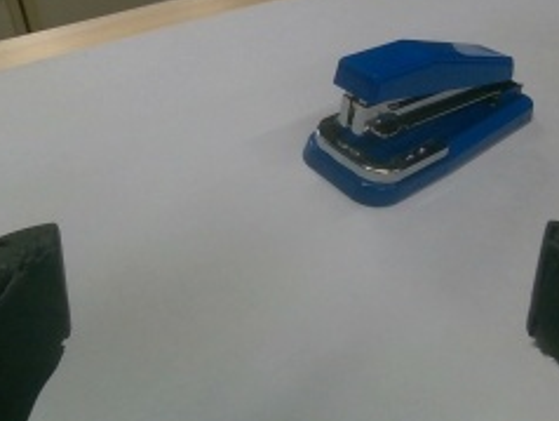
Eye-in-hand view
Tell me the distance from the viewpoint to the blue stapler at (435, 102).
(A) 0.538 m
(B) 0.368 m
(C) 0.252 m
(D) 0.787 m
(C)
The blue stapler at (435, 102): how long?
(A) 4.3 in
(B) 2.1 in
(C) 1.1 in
(A)
